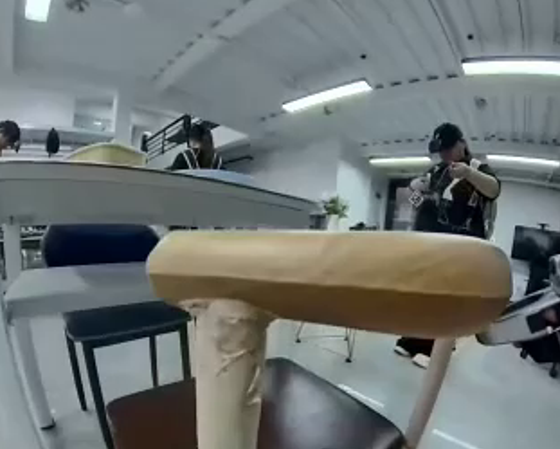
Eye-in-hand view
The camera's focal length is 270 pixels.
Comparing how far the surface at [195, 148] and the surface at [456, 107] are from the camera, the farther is the surface at [456, 107].
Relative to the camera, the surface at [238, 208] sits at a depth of 0.59 metres.
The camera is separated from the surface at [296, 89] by 3.98 metres.
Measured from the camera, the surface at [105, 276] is 0.58 metres away.
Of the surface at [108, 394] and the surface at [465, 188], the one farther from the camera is the surface at [465, 188].
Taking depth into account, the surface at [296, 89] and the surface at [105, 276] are 4.03 metres apart.
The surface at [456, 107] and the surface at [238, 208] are 4.31 metres apart.
